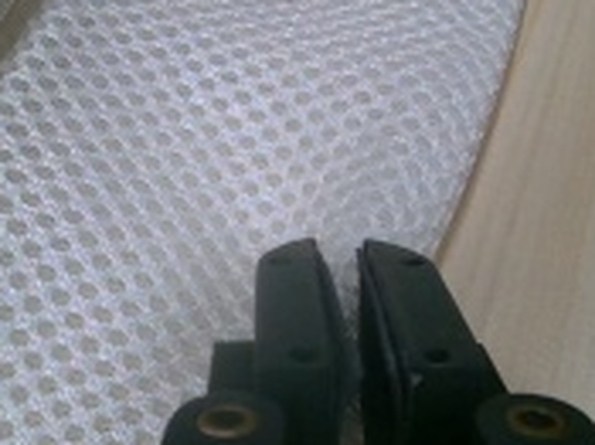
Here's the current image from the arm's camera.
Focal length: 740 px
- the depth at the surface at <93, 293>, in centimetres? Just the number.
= 12
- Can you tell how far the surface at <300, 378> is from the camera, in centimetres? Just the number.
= 8
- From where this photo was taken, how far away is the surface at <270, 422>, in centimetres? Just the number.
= 7
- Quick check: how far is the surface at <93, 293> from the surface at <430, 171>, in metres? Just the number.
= 0.07
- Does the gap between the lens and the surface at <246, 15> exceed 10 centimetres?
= Yes.
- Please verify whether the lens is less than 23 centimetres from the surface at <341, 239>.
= Yes.
